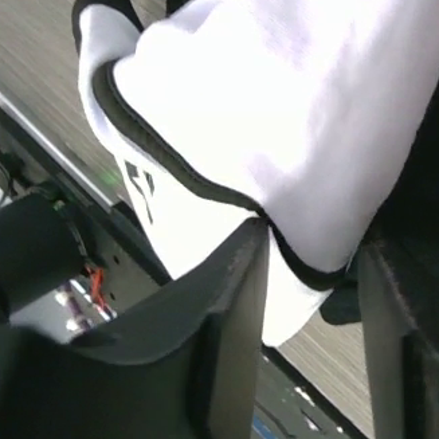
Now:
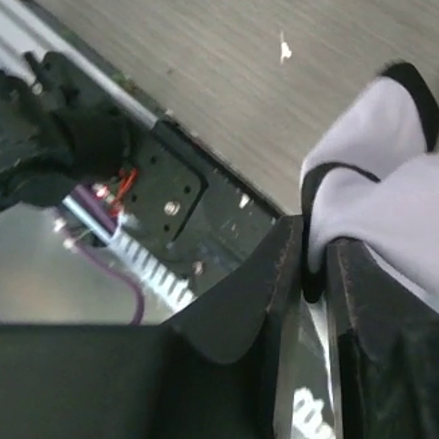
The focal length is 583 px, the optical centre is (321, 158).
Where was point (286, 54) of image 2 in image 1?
hidden
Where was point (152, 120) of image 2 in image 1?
[107, 202]
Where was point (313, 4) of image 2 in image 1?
hidden
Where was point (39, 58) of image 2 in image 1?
out of view
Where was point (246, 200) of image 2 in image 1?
hidden
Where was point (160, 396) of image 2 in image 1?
on the gripper
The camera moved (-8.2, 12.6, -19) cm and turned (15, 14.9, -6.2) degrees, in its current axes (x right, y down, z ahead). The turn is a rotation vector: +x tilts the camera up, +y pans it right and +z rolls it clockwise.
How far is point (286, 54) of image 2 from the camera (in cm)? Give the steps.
Match in image 1: hidden, so can't triangulate
Depth ≈ 42.3 cm
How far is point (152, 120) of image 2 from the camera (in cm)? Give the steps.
Match in image 1: (107, 202)
Lens distortion: small
Without the rotation = (107, 202) rotated by (-15, -14.9, 6.2) degrees = (-122, 344)
Disparity in x = -122 - 152 = -274 px
Pixels from centre = -122 - 321 = -443 px
Depth = (focal length * move right - pixels from centre * move ahead) / disparity = (583 * (-8.2) - (-443) * (-19)) / (-274) = (-4780.6 - 8417) / (-274) = -13197.6 / (-274) = 48.2 cm
